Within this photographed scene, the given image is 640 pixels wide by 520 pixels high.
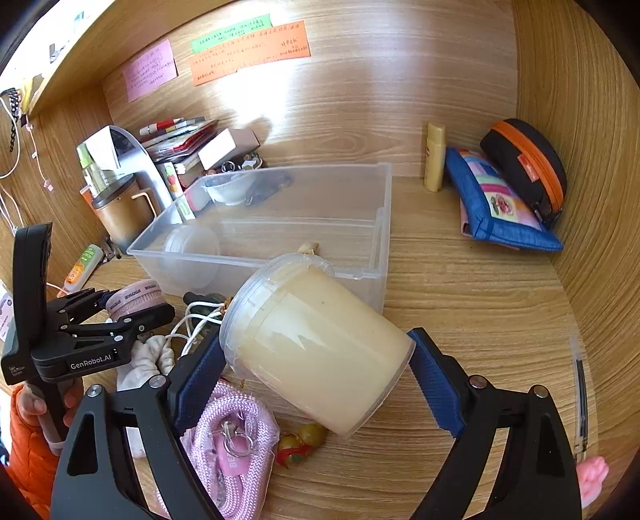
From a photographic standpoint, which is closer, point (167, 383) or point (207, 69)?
point (167, 383)

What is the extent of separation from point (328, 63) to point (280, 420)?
420 millimetres

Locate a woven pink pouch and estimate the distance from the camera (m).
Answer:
(232, 440), 0.115 m

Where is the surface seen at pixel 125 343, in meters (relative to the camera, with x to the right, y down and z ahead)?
(-0.130, 0.052, 0.126)

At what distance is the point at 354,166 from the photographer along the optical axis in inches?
9.84

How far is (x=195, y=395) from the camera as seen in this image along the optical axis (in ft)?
0.234

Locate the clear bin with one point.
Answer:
(372, 224)

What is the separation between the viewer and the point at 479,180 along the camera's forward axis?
22.3cm

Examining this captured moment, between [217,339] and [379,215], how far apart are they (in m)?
0.235

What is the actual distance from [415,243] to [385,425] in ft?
0.631

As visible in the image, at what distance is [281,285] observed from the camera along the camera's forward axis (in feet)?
0.310

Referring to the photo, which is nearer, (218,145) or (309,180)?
(309,180)

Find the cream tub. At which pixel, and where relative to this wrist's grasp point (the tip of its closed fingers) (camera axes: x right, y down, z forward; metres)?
(316, 344), offset (-0.001, -0.008, -0.043)

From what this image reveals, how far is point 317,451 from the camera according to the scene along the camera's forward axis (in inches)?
5.21

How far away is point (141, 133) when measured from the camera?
320 mm

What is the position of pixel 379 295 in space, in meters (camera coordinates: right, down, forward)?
(0.039, 0.018, 0.148)

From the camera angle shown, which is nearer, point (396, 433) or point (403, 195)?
point (396, 433)

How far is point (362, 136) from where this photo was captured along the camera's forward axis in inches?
13.43

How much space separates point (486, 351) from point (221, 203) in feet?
1.243

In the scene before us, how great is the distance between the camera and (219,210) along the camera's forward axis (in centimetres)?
35.6
